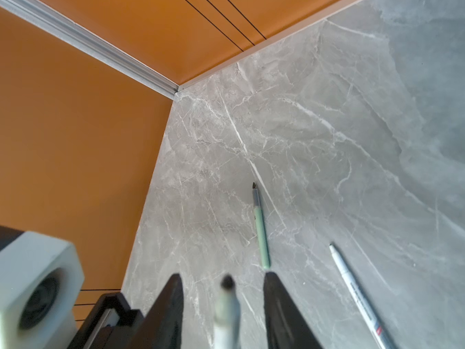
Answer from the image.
Input: Am I to the right of the smooth white-barrelled pen at [385, 344], meaning I should slide left? (yes/no)
Output: No
Input: For the next grasp on the sage-green pen at [255, 189], shift left or shift right? Reply in plain English.
Output: Right, that's it.
Input: Measured only along the gripper's pointing direction, how far away from the fingertips is the smooth white-barrelled pen at [385, 344]? Reply in plain English.
Output: Looks like 0.052 m.
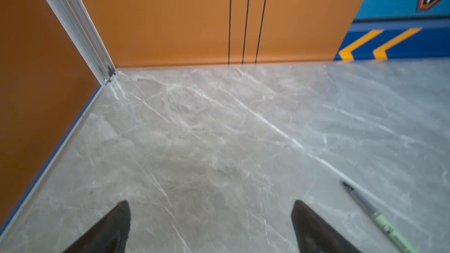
Input: Am I to the right of the sage-green pen, meaning I should slide left? (yes/no)
Output: No
Input: Measured only along the gripper's pointing direction, how far away from the fingertips is the sage-green pen? Reply in plain English.
Output: Looks like 0.034 m.
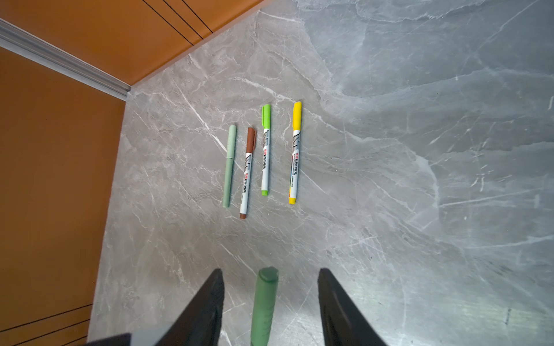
Input: Am I to the right of the sage-green pen at [231, 137], meaning I should slide left? (yes/no)
Output: Yes
Input: Measured only along the gripper's pointing direction, how far away from the fingertips is the sage-green pen at [231, 137]? Reply in plain English.
Output: Looks like 0.274 m.
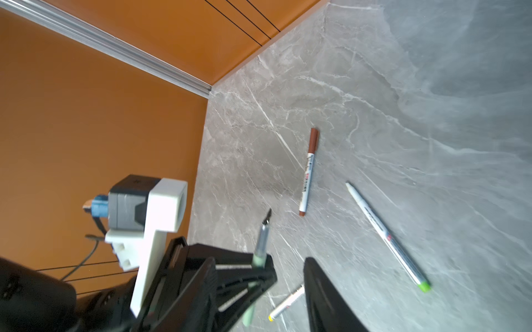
Input: Am I to the right of the mid-green cap, meaning I should slide left? (yes/no)
Output: No
Input: Measured only along the gripper's pointing direction, how far away from the fingertips is the mid-green cap? Reply in plain English.
Output: Looks like 0.054 m.
